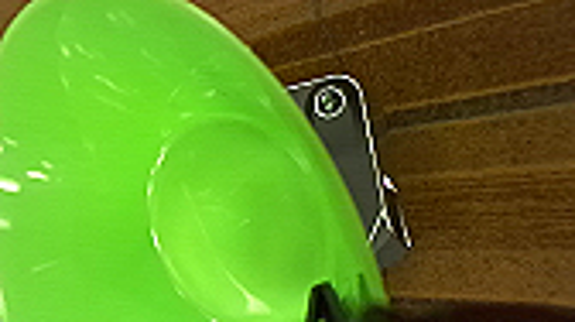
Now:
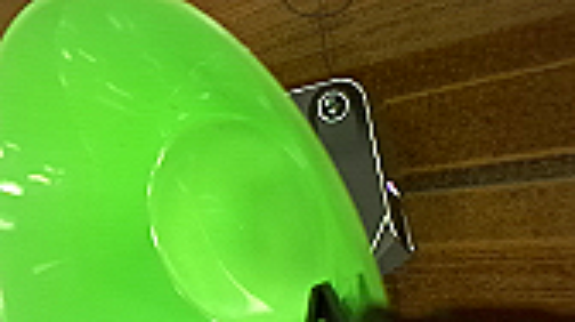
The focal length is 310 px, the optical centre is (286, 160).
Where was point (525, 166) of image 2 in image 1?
[507, 97]
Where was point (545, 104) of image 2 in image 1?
[529, 37]
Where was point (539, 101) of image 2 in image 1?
[523, 34]
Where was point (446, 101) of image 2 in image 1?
[434, 38]
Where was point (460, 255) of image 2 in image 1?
[442, 184]
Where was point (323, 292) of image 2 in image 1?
on the gripper
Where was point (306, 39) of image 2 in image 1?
out of view
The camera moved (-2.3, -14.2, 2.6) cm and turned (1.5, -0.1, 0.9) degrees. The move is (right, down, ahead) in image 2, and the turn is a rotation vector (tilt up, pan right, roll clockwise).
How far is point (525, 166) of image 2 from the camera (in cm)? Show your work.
Match in image 1: (507, 97)
Lens distortion: small
With the camera's turn undone = (507, 97) rotated by (-1.5, 0.1, -0.9) degrees = (506, 102)
Shift in y = 102 − 166 = -64 px
Pixels from centre = 102 − 160 = -58 px
Depth = (focal length × move down − pixels from centre × move ahead) ÷ shift = (310 × (-14.2) − (-58) × 2.6) ÷ (-64) = (-4402 − (-150.8)) ÷ (-64) = -4251.2 ÷ (-64) = 66.4 cm
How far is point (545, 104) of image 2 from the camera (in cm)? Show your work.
Match in image 1: (529, 37)
Lens distortion: small
With the camera's turn undone = (529, 37) rotated by (-1.5, 0.1, -0.9) degrees = (526, 42)
Shift in y = 42 − 104 = -62 px
Pixels from centre = 42 − 160 = -118 px
Depth = (focal length × move down − pixels from centre × move ahead) ÷ shift = (310 × (-14.2) − (-118) × 2.6) ÷ (-62) = (-4402 − (-306.8)) ÷ (-62) = -4095.2 ÷ (-62) = 66.1 cm
